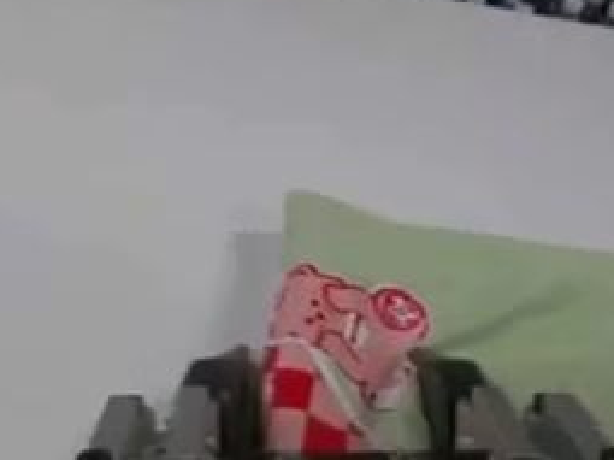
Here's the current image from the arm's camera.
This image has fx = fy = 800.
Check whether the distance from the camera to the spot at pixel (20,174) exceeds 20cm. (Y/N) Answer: Y
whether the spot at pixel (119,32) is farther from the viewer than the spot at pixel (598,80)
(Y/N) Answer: N
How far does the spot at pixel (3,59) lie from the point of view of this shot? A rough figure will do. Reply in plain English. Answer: Somewhere near 37cm.
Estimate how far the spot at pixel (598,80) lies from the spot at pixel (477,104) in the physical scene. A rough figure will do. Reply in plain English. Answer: They're about 11cm apart.
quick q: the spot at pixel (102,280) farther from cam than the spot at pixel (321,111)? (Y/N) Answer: N
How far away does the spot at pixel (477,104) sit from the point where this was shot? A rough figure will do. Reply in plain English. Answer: The spot at pixel (477,104) sits about 43cm away.
